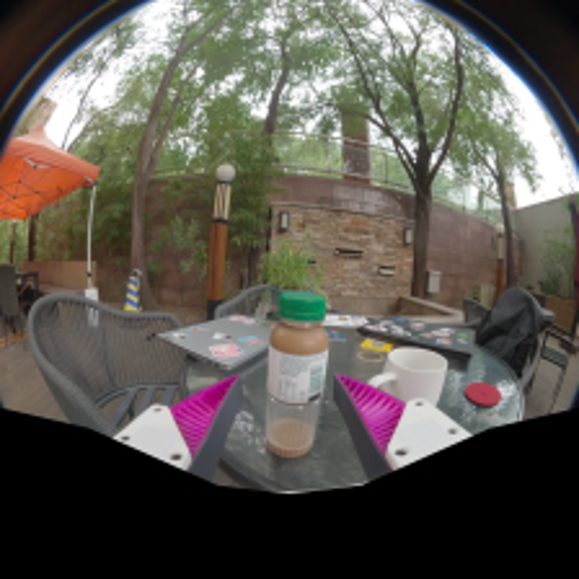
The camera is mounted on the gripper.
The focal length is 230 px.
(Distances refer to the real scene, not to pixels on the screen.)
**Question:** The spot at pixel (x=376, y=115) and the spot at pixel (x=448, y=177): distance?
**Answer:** The actual distance between the spot at pixel (x=376, y=115) and the spot at pixel (x=448, y=177) is close to 2.16 m.

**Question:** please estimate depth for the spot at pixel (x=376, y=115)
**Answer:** Relative to the camera, the spot at pixel (x=376, y=115) sits at a depth of 3.11 m.

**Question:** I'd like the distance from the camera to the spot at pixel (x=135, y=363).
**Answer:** The depth at the spot at pixel (x=135, y=363) is 0.72 m.

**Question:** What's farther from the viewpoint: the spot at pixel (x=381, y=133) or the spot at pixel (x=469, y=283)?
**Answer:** Of the spot at pixel (x=381, y=133) and the spot at pixel (x=469, y=283), the more remote from the camera is the spot at pixel (x=469, y=283).

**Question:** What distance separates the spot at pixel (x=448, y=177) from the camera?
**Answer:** The depth at the spot at pixel (x=448, y=177) is 3.66 m.

